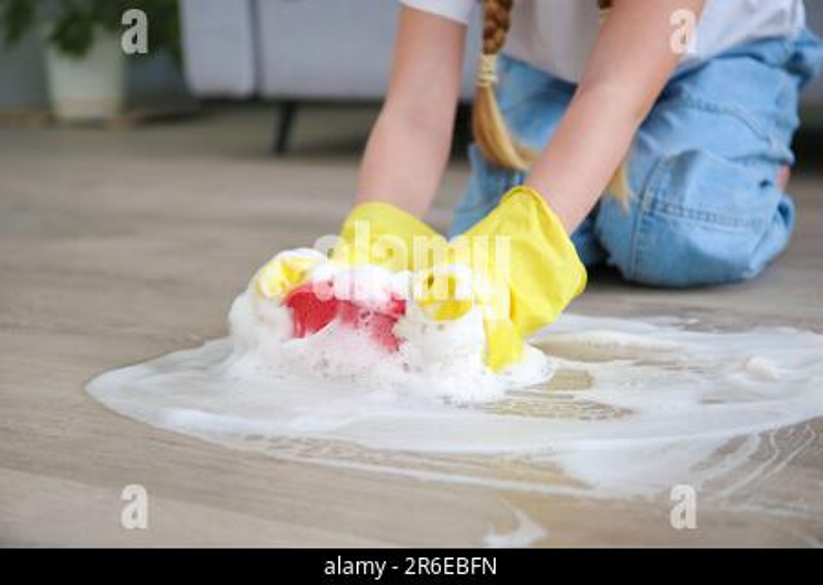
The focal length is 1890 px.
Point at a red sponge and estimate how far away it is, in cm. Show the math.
Pixel: (348, 313)
Endpoints: (284, 302), (395, 322)
Size in the image = √((395 − 284)² + (322 − 302)²) = 113 px
Actual size ≈ 8.9 cm
Depth = focal length × actual size / size in the image = 1890 × 8.9 / 113 = 148.9 cm
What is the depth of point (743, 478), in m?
1.301
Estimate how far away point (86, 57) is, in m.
4.135
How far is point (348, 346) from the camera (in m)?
1.483
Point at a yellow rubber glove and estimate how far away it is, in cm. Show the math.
Pixel: (357, 247)
Endpoints: (253, 278), (432, 229)
Size in the image = √((432 − 253)² + (278 − 229)²) = 186 px
Actual size ≈ 15.4 cm
Depth = focal length × actual size / size in the image = 1890 × 15.4 / 186 = 156.5 cm
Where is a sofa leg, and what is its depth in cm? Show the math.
Pixel: (284, 127)
Endpoints: (277, 154), (289, 101)
Size in the image = √((289 − 277)² + (154 − 101)²) = 54 px
Actual size ≈ 9.6 cm
Depth = focal length × actual size / size in the image = 1890 × 9.6 / 54 = 336.0 cm
